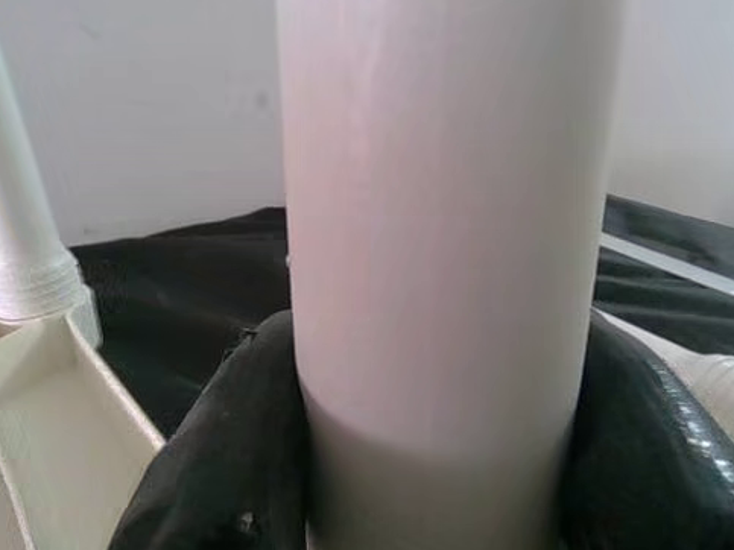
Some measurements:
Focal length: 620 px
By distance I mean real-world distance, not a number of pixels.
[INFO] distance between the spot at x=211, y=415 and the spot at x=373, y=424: 1.7 centimeters.
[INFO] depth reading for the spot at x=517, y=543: 6.9 centimeters.
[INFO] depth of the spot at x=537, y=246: 6.0 centimeters.
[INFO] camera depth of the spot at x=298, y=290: 7.0 centimeters.
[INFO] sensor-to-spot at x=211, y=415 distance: 6.6 centimeters.
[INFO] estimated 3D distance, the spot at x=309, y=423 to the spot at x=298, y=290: 1.6 centimeters.
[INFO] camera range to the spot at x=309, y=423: 7.2 centimeters.
